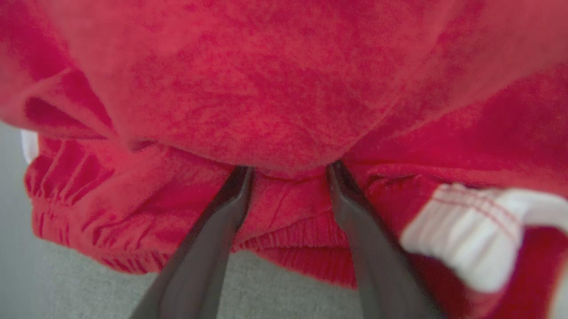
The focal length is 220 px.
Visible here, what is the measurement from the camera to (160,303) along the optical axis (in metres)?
0.05

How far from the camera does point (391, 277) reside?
0.195ft

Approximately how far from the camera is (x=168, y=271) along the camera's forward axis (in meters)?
0.06

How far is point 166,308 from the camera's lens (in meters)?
0.05
